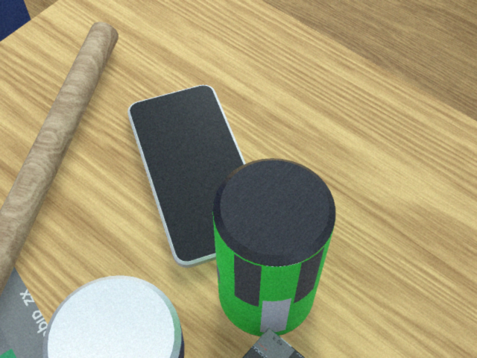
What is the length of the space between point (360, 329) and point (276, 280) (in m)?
0.118

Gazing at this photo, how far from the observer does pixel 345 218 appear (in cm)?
46.8

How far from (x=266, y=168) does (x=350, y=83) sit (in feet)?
0.726

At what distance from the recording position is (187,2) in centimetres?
59.1

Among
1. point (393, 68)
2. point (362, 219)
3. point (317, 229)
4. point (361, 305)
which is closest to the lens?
point (317, 229)

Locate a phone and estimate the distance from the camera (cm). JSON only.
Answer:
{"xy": [185, 165], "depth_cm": 48.4}

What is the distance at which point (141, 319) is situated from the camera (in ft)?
1.280

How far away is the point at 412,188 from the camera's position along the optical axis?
0.482m

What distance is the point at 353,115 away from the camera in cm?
51.9

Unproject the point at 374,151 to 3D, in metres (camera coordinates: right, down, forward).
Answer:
(0.108, -0.022, 0.501)

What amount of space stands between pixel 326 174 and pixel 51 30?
28.5 cm

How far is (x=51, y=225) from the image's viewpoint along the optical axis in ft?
1.526

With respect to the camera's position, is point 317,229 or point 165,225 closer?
point 317,229

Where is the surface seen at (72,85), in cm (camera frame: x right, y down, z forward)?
(-13.3, -7.5, 50.3)

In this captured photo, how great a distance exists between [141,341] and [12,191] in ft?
0.507

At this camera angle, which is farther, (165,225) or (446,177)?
(446,177)

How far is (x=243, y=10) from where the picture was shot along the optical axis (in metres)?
0.585

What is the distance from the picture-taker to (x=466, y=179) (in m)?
0.487
